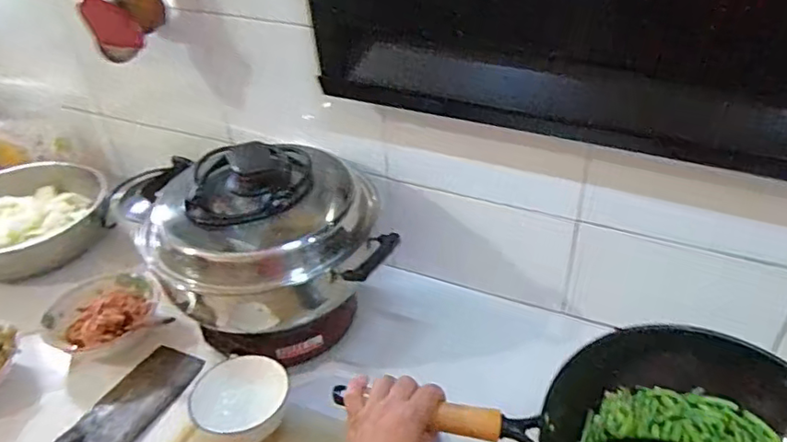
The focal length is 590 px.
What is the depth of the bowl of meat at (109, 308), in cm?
100.8
